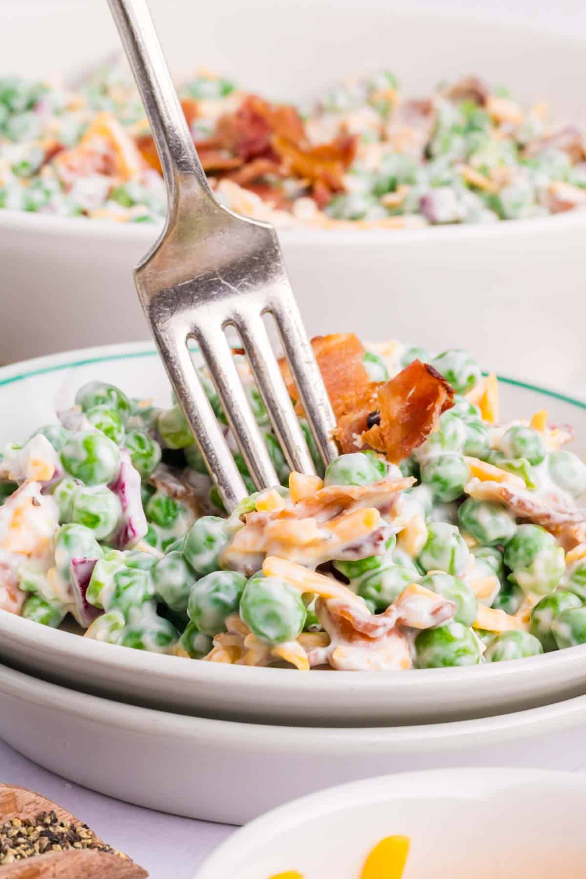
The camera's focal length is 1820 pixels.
1. Estimate how far from the lens the crispy bacon piece near <408, 410> is. Reply in plain English.
Relative to the camera, the crispy bacon piece near <408, 410> sits at a depth of 293 mm.
2. Of the point at <360, 309> and the green pea near <534, 559>, is the latter farther from the camera? True or false?
False
3. The fork tine near <200, 419> is it farther from camera than the point at <166, 752>? True or false?
True
4. Checking: how far is the point at <16, 267> from my camera right now? Reply in plain English.
From the lens, the point at <16, 267> is about 377 mm away.
5. How far is the point at <482, 505> from where the picture was taken? Reply in plain English.
The point at <482, 505> has a depth from the camera of 285 mm.
